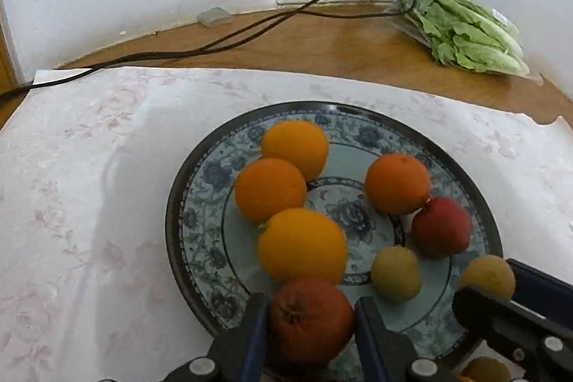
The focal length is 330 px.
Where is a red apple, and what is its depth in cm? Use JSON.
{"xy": [441, 226], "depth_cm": 14.9}
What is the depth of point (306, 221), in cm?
12.7
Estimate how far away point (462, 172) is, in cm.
19.2
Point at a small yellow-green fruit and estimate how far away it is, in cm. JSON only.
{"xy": [395, 273], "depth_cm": 13.8}
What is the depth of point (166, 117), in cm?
20.9
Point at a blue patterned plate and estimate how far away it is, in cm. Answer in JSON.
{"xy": [198, 229], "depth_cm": 14.7}
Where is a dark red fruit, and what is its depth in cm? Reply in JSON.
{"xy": [310, 319], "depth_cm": 10.5}
